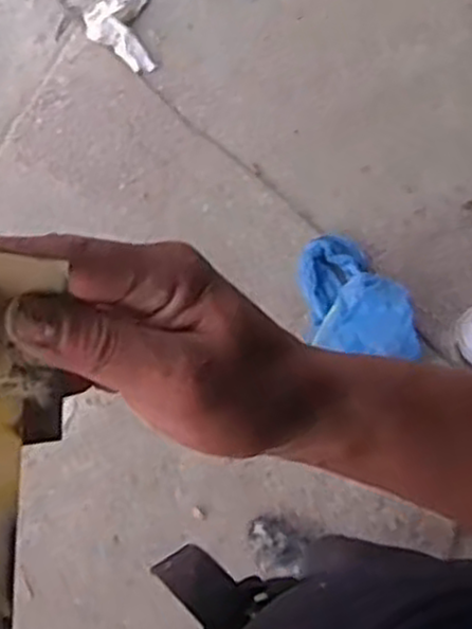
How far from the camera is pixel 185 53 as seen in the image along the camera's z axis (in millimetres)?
1823

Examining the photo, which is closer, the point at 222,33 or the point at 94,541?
the point at 94,541

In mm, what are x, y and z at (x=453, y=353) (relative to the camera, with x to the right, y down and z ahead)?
(448, 78, 1689)

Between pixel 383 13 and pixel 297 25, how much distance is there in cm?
20.8

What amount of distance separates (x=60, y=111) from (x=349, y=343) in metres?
0.817

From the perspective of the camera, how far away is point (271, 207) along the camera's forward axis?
1.736 m

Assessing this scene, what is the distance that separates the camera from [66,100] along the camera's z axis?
1.763m

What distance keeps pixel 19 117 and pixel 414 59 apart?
0.919m

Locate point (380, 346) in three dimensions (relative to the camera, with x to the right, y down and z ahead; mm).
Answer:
(274, 60, 1550)

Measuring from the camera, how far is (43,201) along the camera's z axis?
66.33 inches

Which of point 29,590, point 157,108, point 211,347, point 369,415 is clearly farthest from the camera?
point 157,108

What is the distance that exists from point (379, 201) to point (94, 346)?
5.079 ft

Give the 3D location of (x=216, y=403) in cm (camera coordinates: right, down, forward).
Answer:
(-0.8, 3.4, 31.0)

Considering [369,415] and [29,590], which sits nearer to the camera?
[369,415]

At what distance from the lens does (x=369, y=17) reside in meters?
1.891

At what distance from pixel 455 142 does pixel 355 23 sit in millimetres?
374

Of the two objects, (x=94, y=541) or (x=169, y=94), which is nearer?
(x=94, y=541)

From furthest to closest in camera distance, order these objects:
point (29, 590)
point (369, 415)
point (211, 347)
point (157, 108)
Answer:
point (157, 108) > point (29, 590) > point (369, 415) > point (211, 347)

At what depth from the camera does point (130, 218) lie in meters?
1.699

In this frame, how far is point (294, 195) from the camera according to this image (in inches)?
69.14

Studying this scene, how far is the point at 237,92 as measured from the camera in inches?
71.85

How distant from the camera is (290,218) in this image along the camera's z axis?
1735 millimetres

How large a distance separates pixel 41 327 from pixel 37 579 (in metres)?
1.308
